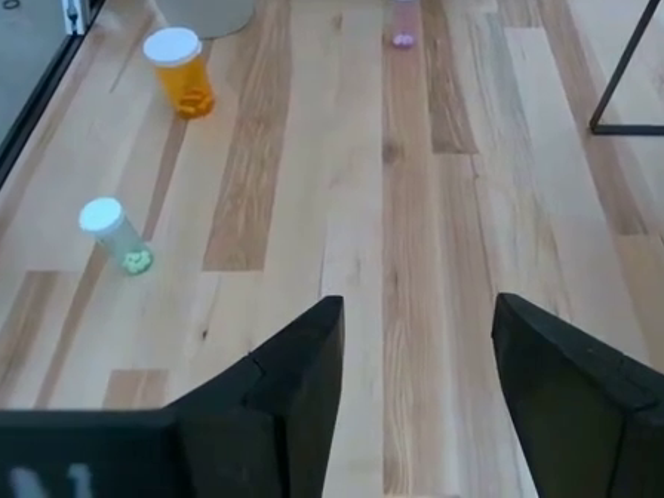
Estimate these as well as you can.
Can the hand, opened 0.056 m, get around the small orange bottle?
Yes.
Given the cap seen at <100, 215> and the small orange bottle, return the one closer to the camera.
The cap.
